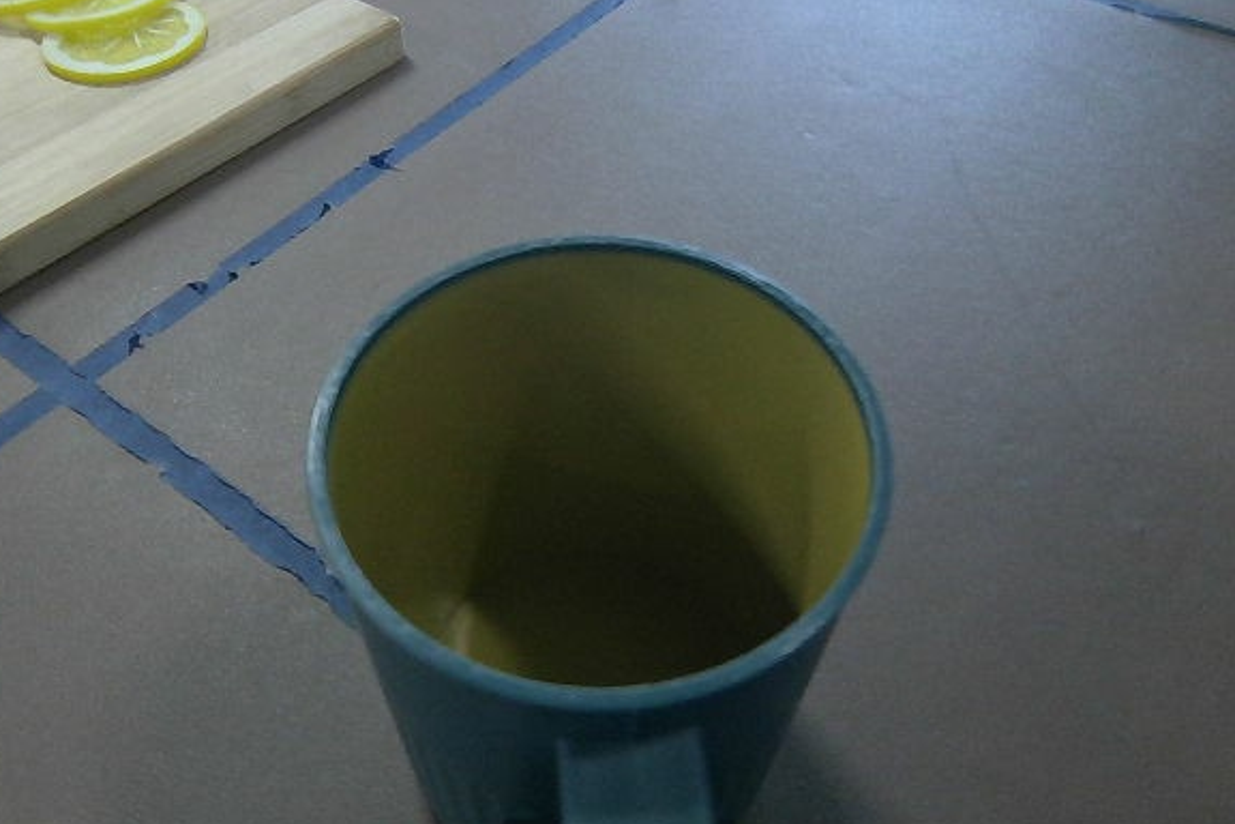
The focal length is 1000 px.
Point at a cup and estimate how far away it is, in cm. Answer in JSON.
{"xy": [620, 655], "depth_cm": 21.2}
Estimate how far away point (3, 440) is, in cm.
26.4
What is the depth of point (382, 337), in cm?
15.8
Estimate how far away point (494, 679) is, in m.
0.116
